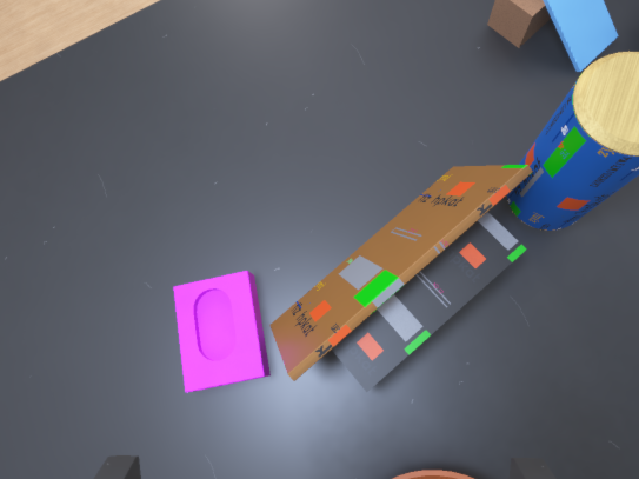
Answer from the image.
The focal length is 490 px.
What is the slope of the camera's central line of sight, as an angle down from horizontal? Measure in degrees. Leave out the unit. 74
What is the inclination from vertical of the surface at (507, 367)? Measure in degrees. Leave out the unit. 90
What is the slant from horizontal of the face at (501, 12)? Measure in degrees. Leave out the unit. 90
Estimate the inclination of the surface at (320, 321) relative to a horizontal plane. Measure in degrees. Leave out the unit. 61
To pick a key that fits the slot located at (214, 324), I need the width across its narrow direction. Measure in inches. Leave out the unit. 1.1
